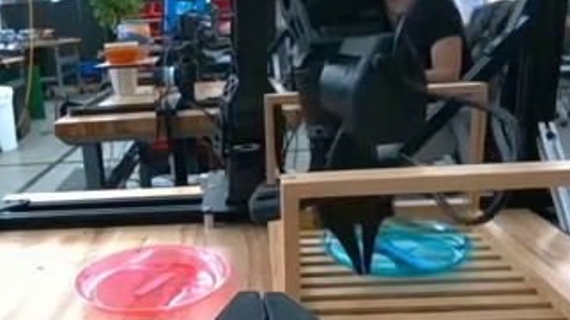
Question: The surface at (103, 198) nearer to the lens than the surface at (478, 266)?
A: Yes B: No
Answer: B: No

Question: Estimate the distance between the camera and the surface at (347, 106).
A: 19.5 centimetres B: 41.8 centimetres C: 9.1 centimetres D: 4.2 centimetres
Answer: B: 41.8 centimetres

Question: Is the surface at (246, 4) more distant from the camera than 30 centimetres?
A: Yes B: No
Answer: A: Yes

